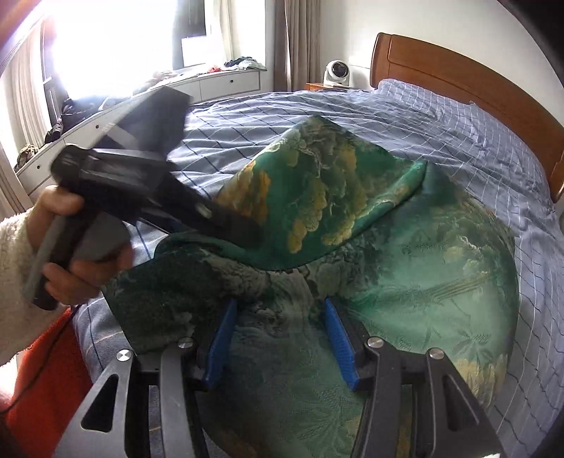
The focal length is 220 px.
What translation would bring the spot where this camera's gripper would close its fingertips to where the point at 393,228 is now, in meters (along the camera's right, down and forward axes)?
(0.082, -0.047, 0.010)

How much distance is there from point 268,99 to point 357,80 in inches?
64.70

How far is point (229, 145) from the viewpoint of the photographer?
0.324m

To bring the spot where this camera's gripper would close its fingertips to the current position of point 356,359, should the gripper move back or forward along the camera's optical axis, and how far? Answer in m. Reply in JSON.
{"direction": "back", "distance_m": 0.059}

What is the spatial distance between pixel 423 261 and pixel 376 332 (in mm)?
61

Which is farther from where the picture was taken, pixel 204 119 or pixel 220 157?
pixel 204 119

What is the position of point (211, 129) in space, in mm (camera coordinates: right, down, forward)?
(-129, -220, 364)

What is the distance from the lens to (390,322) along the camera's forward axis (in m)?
0.107

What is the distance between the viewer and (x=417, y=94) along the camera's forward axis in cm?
90.5

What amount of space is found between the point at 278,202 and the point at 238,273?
0.169ft

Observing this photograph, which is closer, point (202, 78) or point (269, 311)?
point (269, 311)

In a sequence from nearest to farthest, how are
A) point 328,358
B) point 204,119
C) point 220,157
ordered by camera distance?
point 328,358, point 220,157, point 204,119

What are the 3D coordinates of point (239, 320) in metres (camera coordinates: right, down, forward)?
(-0.021, 0.043, 0.113)

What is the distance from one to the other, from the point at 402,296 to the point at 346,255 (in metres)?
0.045

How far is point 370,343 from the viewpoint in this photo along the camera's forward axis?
2.92 inches

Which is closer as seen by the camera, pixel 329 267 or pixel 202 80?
pixel 329 267

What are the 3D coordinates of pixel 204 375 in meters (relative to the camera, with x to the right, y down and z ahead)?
(-0.026, 0.047, 0.063)

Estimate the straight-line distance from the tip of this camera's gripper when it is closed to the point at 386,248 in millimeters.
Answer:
80

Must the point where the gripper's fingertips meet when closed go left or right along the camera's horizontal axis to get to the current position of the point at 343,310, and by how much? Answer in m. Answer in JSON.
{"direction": "right", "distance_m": 0.032}

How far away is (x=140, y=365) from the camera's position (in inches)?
2.49

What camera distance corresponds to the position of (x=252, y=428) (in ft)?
0.243

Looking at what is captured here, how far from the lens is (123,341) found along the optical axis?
0.114 m

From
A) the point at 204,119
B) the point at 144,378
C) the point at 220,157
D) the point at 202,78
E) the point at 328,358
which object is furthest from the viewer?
the point at 202,78

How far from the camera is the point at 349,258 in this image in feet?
0.432

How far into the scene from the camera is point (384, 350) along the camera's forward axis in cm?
7.0

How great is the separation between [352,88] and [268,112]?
166.3cm

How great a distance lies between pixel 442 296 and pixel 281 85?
231.5 cm
